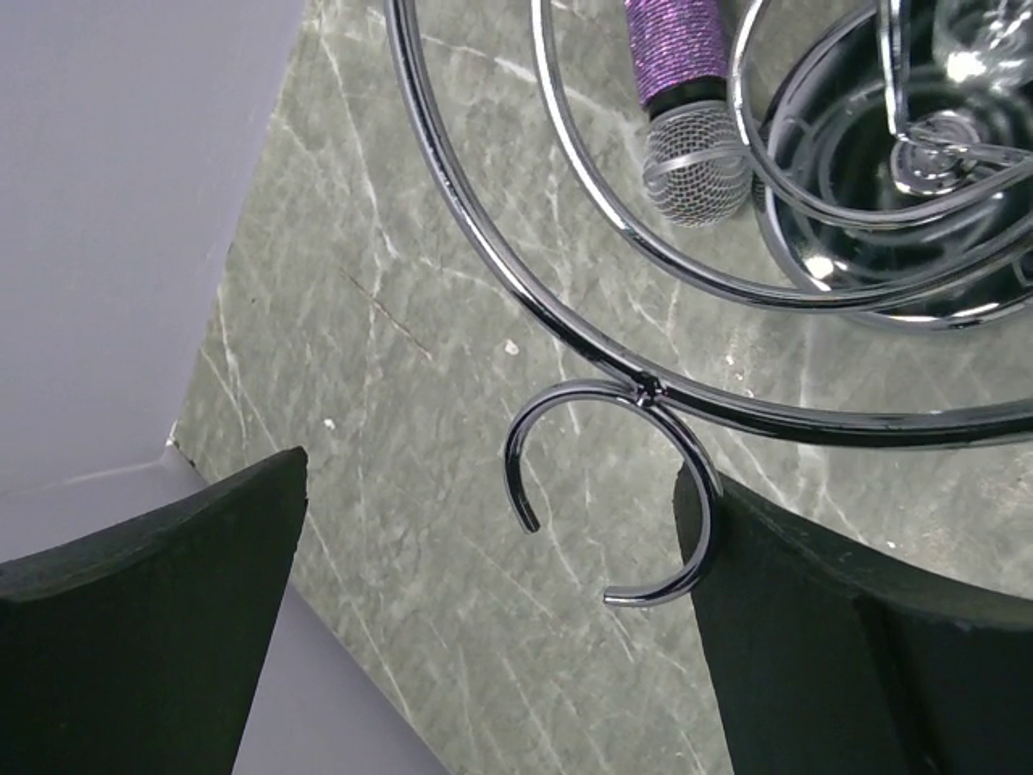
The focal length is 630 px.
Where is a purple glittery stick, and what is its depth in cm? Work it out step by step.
Location: (675, 33)
Edges: (633, 53), (723, 40)
Size in pixels = √((723 − 633)² + (53 − 40)²) = 91 px
Actual size ≈ 4.0 cm
Distance = focal length × actual size ÷ size in pixels = 630 × 4.0 ÷ 91 = 27.7 cm
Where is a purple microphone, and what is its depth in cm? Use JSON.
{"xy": [698, 170], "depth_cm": 27.9}
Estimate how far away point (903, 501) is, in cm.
30.2
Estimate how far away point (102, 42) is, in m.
0.38
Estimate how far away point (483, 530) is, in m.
0.44
